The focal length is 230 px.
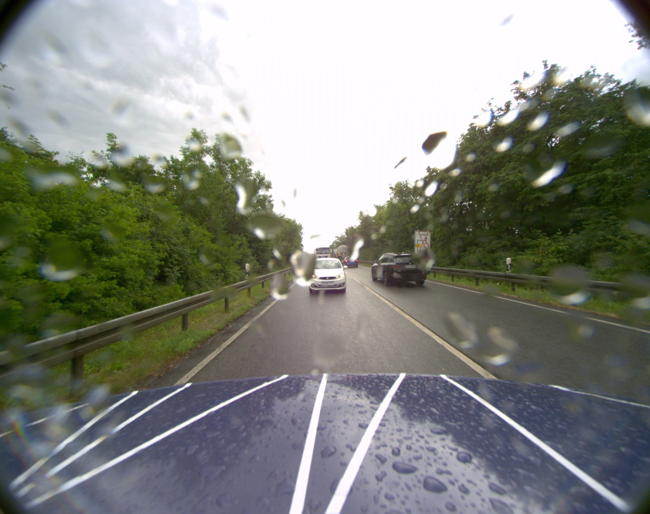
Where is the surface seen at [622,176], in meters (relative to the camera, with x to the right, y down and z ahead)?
(10.94, -3.08, 8.43)

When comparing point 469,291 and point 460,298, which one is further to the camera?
point 469,291

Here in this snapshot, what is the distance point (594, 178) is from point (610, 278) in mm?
4152

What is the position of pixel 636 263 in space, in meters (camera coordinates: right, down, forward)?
(9.93, 0.14, 7.31)

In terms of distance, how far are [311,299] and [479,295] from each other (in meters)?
6.54

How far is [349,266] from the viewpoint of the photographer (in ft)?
101

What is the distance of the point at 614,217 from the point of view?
856cm

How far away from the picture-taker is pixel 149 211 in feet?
27.4

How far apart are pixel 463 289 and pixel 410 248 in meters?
19.7

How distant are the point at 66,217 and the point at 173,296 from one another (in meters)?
2.75

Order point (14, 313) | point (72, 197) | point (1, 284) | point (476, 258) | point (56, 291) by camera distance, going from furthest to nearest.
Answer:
point (476, 258) → point (72, 197) → point (56, 291) → point (14, 313) → point (1, 284)

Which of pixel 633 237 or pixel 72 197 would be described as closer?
pixel 72 197

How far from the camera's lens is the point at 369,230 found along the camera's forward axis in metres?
46.8

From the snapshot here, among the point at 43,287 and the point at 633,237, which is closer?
the point at 43,287

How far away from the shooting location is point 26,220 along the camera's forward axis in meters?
4.06

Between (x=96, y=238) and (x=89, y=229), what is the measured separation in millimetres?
720

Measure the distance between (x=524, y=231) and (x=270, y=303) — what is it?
12.8 m

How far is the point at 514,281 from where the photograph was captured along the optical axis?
8234 millimetres

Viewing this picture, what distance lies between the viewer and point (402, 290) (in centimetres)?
1067

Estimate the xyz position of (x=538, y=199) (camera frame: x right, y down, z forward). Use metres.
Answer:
(11.49, -3.25, 12.38)

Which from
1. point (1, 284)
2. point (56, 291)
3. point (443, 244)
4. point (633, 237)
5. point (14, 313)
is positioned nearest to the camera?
point (1, 284)

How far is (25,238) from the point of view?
350 cm

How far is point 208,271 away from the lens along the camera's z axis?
9.96 meters
